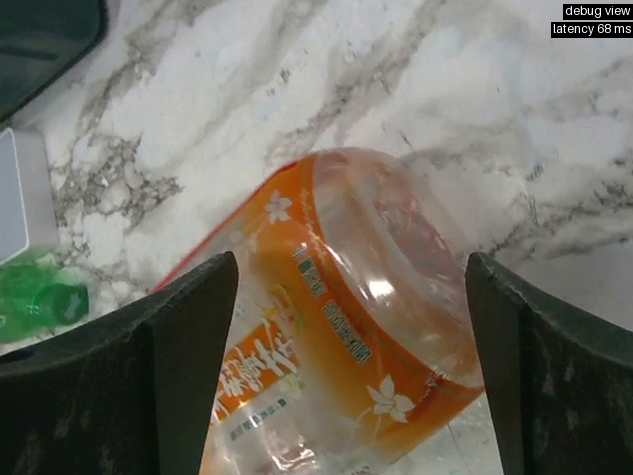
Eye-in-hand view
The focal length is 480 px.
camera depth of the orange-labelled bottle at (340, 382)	15 centimeters
